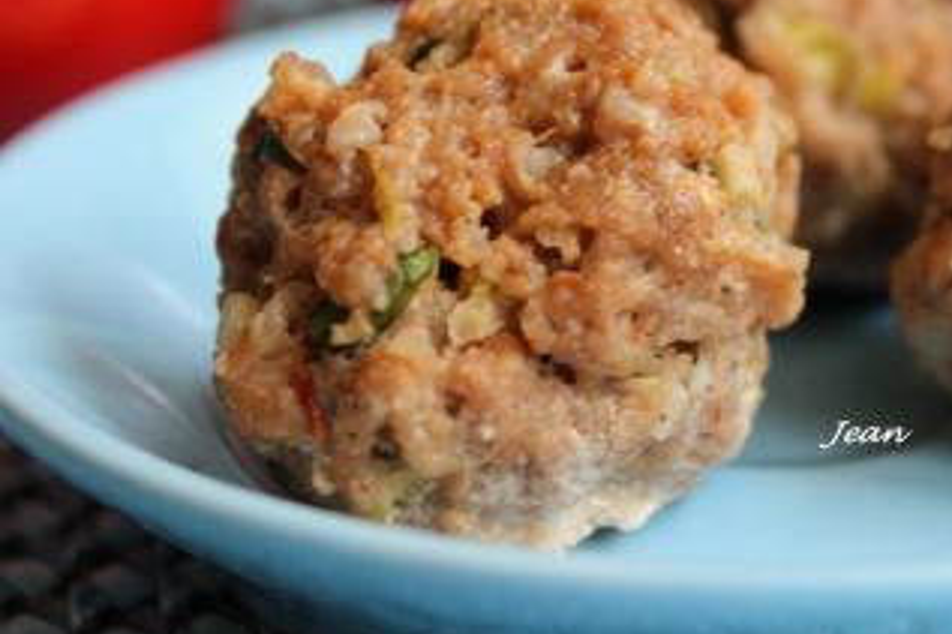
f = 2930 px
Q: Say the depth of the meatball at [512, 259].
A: About 20.2 cm
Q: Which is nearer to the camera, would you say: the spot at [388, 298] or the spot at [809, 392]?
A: The spot at [388, 298]
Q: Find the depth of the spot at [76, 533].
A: About 23.2 cm
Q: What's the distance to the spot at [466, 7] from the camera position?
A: About 21.7 cm
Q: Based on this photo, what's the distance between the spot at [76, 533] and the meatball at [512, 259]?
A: About 5.3 cm
